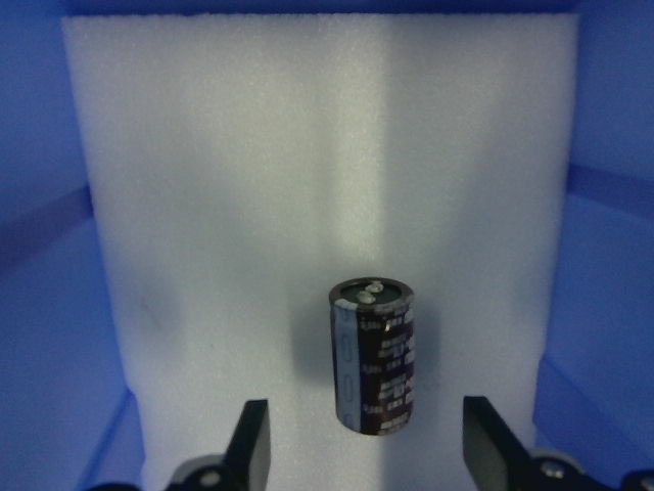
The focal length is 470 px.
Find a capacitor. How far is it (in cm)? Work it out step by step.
Position in the image: (373, 342)
Endpoints: (370, 277), (374, 434)
Size in the image = √((374 − 370)² + (434 − 277)²) = 157 px
Actual size ≈ 6.1 cm
Depth = focal length × actual size / size in the image = 470 × 6.1 / 157 = 18.3 cm
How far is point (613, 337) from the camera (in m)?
0.175
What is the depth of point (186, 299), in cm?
19.6
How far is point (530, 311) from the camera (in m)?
0.215
